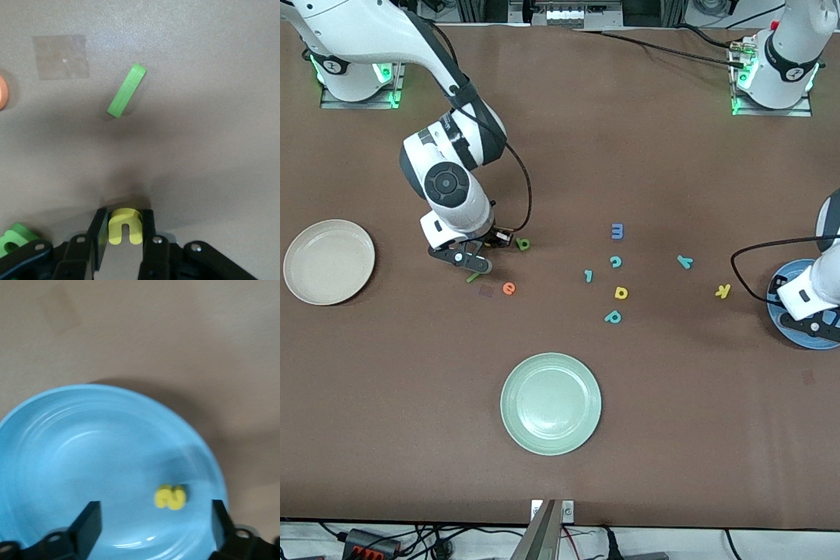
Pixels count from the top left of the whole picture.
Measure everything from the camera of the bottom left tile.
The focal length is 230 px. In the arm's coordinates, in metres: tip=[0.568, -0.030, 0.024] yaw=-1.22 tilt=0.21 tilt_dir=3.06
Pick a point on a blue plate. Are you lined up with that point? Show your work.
Blue plate: at (70, 455)
Spot straight below the gripper: (161, 489)
Gap right in the picture ~ -0.076 m
Gap up in the picture ~ 0.028 m
Picture right, in the arm's axes = (cos(yaw), sin(yaw)) = (cos(-1.22), sin(-1.22)) = (0.344, -0.939)
Picture up, in the arm's axes = (-sin(yaw), cos(yaw)) = (0.939, 0.344)
Move = gap right * picture right + gap up * picture up = -0.076 * (0.344, -0.939) + 0.028 * (0.939, 0.344) = (0.000, 0.081) m
Target = tip + move = (0.568, -0.030) + (0.000, 0.081) = (0.568, 0.051) m
Length of the move = sqrt(0.000**2 + 0.081**2) = 0.081 m
Lined up (within 0.02 m)? 0.081 >= 0.02, so no
